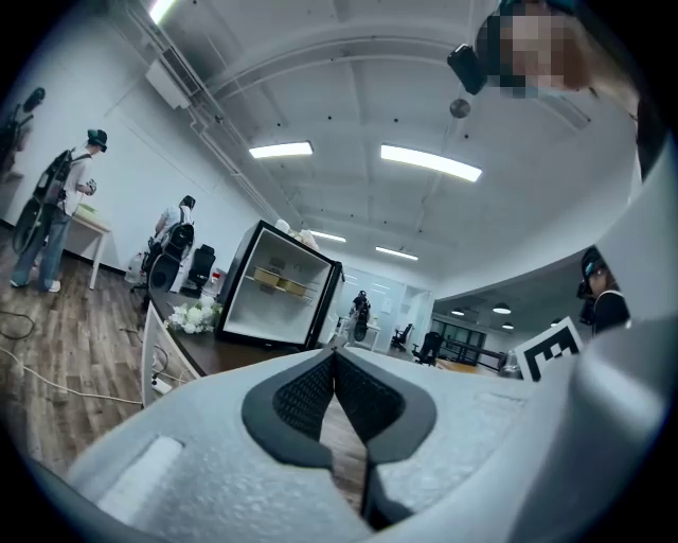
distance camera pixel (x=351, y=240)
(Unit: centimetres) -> 601.6
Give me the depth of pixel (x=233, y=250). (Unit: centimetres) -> 374.9
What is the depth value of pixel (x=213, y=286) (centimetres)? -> 58.9
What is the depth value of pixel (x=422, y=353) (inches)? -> 132.6
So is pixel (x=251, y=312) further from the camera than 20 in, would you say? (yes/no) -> Yes.
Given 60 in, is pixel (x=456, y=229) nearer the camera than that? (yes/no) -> No.
